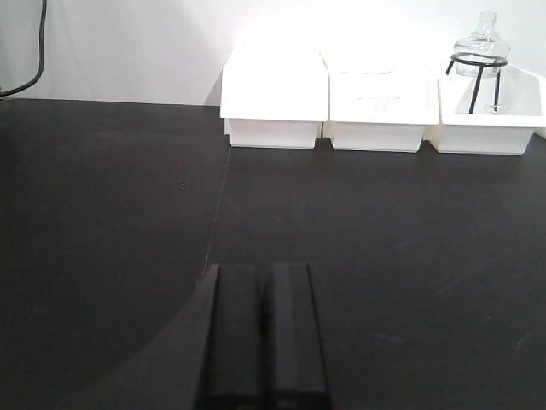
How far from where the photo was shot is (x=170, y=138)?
66.6 cm

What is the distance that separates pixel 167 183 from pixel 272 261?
20.1 cm

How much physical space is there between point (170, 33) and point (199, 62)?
0.071m

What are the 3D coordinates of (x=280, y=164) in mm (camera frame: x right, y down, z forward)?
(25, -33, 591)

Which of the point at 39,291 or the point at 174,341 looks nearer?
the point at 174,341

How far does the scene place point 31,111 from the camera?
760 millimetres

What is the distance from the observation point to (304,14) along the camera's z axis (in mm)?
751

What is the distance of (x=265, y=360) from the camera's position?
0.079m

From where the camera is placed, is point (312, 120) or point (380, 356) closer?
point (380, 356)

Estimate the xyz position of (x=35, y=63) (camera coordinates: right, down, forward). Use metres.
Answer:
(-0.424, -0.233, 0.794)

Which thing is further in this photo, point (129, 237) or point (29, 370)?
point (129, 237)

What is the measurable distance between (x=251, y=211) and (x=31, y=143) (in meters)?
0.376

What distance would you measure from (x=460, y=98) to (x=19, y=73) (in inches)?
30.81

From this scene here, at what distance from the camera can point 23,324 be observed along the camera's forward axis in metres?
0.321

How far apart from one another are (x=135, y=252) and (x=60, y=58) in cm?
55.6

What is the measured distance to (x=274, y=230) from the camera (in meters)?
0.443

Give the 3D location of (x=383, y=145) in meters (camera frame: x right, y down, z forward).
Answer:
(0.182, -0.064, 0.636)

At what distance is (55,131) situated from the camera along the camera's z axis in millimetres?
680

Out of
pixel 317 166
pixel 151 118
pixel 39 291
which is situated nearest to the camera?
pixel 39 291

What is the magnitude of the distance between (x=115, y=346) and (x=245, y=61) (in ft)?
1.631

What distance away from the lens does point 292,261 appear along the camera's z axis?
0.397 meters

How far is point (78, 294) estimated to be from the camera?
1.154ft

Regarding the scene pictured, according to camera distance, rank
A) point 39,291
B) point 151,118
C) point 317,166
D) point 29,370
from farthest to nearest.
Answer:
point 151,118
point 317,166
point 39,291
point 29,370
